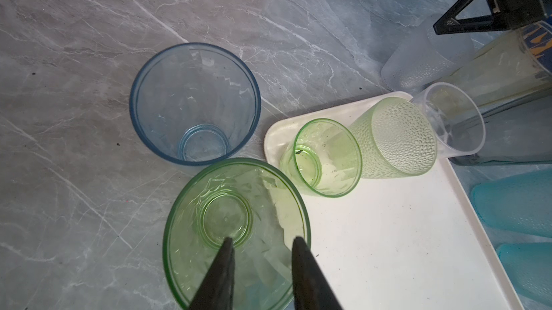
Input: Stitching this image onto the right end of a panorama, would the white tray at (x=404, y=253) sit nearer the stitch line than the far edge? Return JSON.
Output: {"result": "no"}
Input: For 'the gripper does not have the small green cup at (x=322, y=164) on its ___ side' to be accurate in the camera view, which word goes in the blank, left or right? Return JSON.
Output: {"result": "left"}
